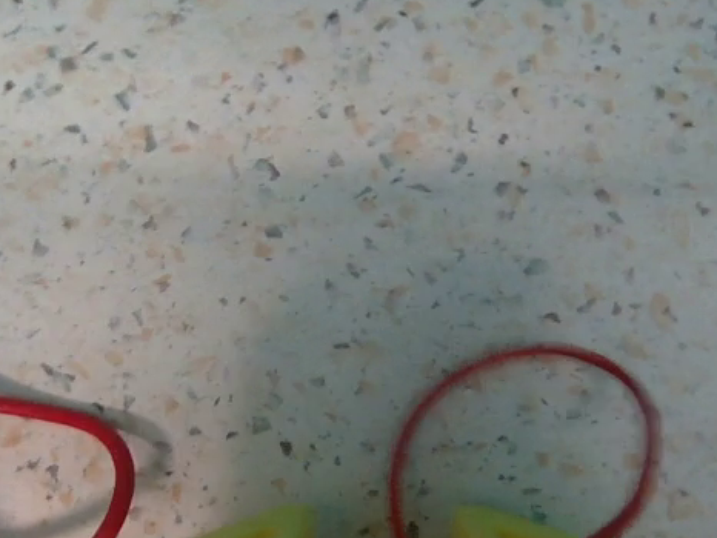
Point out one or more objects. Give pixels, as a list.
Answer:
- red cable (523, 355)

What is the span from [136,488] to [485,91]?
0.087 meters

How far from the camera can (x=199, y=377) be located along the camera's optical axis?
10.0 cm

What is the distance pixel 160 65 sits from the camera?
4.18 inches

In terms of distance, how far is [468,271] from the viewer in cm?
9.5

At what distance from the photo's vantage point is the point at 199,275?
0.102 meters

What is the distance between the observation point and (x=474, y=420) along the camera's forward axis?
0.092 meters

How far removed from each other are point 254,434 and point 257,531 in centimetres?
2.0

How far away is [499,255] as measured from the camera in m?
0.094

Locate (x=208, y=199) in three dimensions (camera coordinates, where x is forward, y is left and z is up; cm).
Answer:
(10.3, 2.5, 1.2)

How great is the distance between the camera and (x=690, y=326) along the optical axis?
8.9cm

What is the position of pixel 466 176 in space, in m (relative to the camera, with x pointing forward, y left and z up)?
(0.096, -0.017, 0.015)

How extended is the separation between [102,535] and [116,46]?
82 mm

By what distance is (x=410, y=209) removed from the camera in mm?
97
